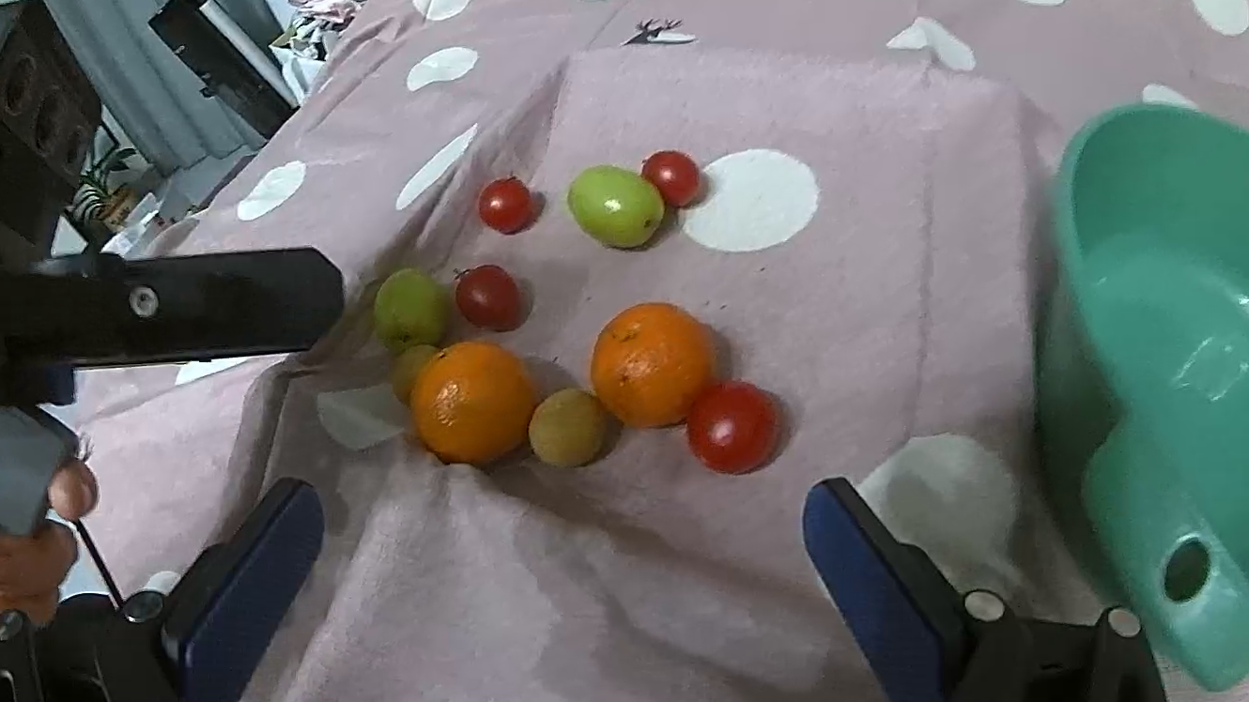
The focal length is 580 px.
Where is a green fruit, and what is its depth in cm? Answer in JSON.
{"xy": [611, 204], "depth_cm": 25.1}
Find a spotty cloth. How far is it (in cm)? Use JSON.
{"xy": [532, 694], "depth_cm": 14.3}
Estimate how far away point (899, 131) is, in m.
0.24
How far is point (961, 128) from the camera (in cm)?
22.1
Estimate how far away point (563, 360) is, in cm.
23.7
